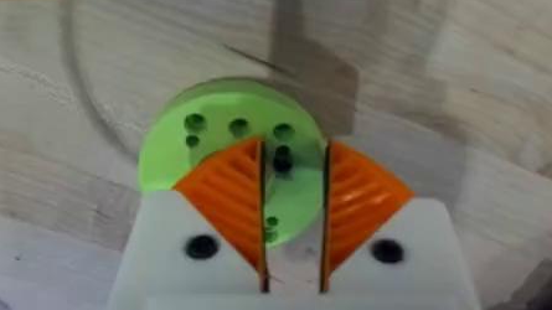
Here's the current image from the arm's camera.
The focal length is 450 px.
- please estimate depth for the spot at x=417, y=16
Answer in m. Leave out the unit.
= 0.190
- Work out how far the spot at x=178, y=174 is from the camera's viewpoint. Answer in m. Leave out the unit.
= 0.218
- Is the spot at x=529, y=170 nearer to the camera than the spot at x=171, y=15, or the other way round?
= spot at x=171, y=15
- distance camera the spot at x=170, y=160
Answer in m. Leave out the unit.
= 0.213
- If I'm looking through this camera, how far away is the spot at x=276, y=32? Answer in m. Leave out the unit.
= 0.194
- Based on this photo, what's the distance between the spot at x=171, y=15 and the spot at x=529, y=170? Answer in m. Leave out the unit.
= 0.190
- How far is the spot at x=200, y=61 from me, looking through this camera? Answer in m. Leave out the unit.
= 0.201
